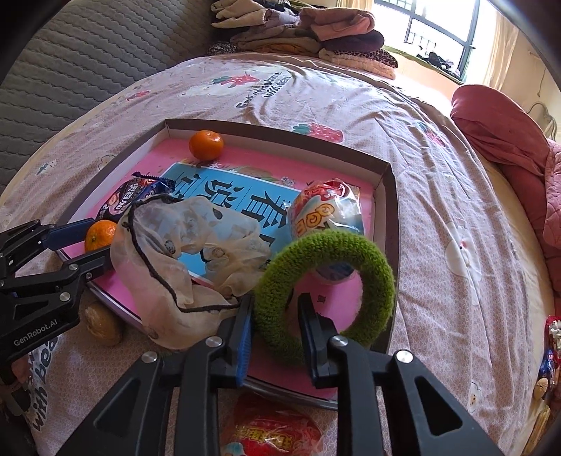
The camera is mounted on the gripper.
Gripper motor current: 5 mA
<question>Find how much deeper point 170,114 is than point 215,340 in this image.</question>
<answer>21.6 centimetres</answer>
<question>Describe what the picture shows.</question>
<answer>A shallow box on a bed holds a sheer bag, a fuzzy green ring, wrapped items and small orange fruits, with black gripper parts in the foreground and folded clothes and a window behind.</answer>
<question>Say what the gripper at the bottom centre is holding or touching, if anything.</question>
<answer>The black gripper fingers appear to be at the fuzzy green ring, though it's hard to tell whether they are gripping it.</answer>
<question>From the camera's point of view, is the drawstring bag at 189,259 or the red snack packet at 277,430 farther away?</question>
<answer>the drawstring bag</answer>
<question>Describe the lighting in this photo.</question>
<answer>Daylight comes in from a window at the upper right, making that corner the brightest part.</answer>
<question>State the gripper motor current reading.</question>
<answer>The gripper motor current is 5 mA.</answer>
